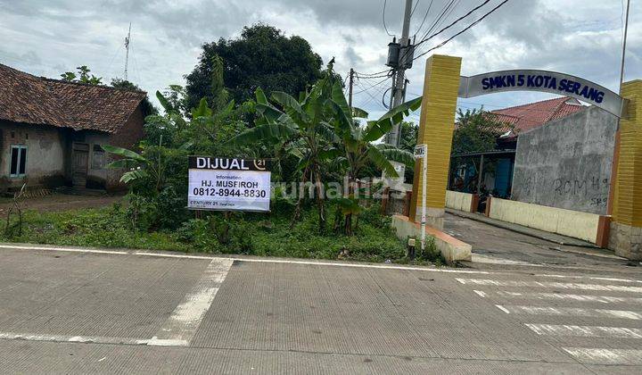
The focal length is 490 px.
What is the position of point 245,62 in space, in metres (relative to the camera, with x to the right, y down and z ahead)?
(-4.71, -7.83, 30.58)

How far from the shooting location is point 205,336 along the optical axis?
536 centimetres

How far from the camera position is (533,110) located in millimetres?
37000

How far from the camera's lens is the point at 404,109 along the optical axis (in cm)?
1147

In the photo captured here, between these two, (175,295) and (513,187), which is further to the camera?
(513,187)

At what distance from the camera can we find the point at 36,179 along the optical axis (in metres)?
21.6

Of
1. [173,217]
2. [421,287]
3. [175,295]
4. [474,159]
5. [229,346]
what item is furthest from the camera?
[474,159]

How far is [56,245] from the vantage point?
9.71 m

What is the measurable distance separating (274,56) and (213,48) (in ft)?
13.5

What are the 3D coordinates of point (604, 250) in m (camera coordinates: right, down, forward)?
(8.29, 1.84, 14.32)

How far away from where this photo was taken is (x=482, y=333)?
5.97m

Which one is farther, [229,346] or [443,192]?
[443,192]

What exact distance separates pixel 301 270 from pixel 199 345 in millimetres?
3812

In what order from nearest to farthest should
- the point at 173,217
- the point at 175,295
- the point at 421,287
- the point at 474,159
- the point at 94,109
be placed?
1. the point at 175,295
2. the point at 421,287
3. the point at 173,217
4. the point at 94,109
5. the point at 474,159

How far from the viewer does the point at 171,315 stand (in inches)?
235

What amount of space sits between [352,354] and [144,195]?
29.9ft

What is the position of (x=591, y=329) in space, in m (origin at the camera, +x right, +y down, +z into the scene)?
(3.55, 1.85, 6.41)

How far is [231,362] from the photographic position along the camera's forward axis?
4707mm

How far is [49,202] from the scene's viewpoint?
62.8 ft

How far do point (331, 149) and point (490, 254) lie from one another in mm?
4783

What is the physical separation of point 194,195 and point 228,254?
1.65 m

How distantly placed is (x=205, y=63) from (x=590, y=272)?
89.8 feet

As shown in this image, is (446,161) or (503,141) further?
(503,141)
